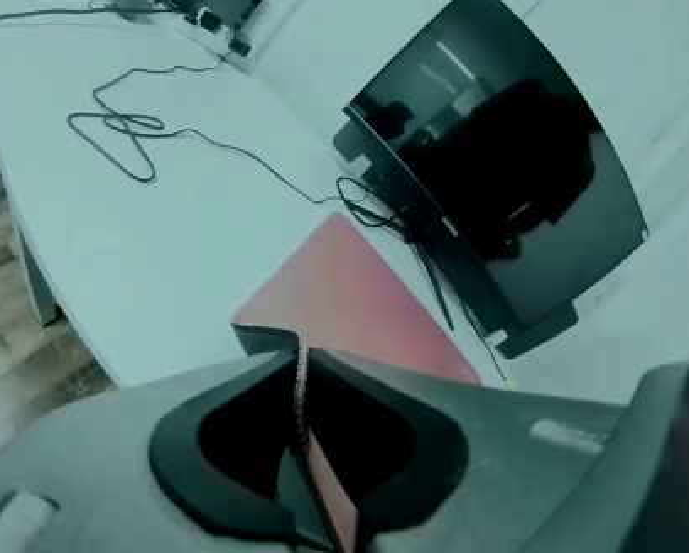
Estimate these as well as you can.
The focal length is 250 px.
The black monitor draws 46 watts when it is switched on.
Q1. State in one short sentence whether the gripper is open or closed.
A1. The gripper is closed.

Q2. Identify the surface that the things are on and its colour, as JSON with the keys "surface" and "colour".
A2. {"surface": "table", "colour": "white"}

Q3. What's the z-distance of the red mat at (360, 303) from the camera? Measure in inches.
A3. The z-distance from the camera to the red mat at (360, 303) is 12.3 inches.

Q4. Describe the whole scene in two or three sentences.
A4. A gripper is holding the edge of a flat pinkish-red sheet, which looks like a mat, over a white table. A black monitor stands to the right, and a thin dark cable lies in loose loops on the table. A wood-look floor shows at the left edge.

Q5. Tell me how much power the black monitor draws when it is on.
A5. 46 watts

